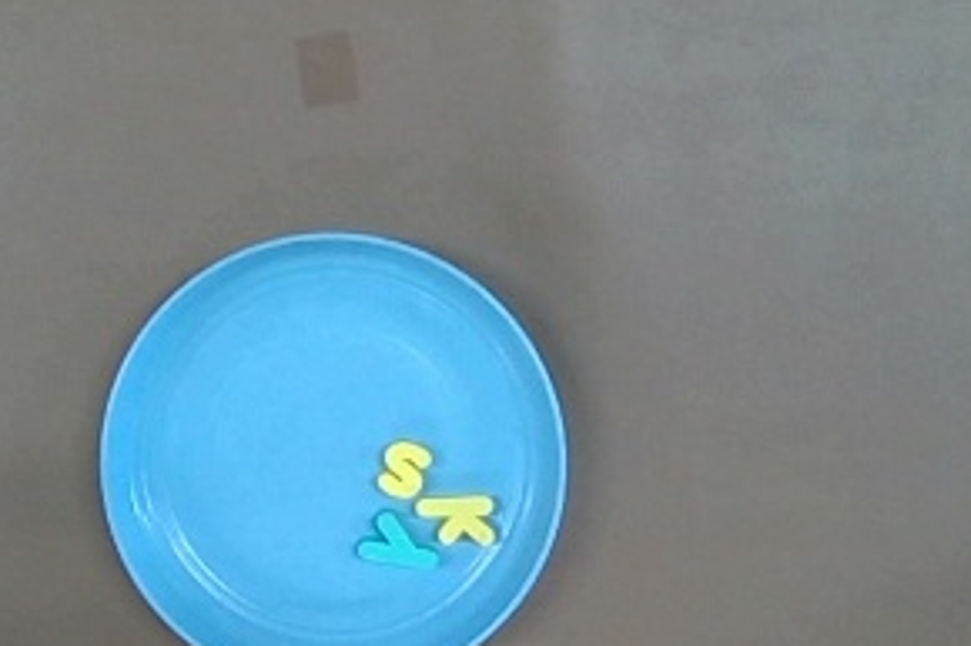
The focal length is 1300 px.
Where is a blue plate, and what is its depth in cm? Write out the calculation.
Pixel: (262, 543)
Opposite edges: (102, 465), (567, 465)
Apparent span = 567 − 102 = 465 px
Actual span ≈ 19.7 cm
Distance from the camera = focal length × actual span ÷ apparent span = 1300 × 19.7 ÷ 465 = 55.1 cm
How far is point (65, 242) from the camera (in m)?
0.57
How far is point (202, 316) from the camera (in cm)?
55.5
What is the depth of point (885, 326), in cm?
56.0
